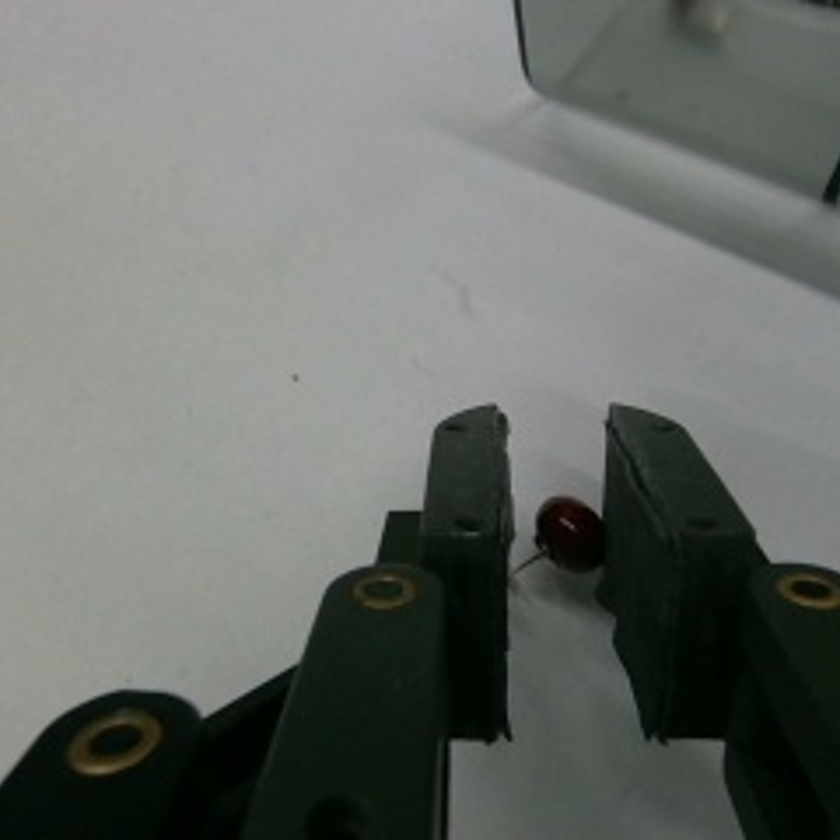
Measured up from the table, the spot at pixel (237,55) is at 0.0 inches.
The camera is 4.6 inches above the table.
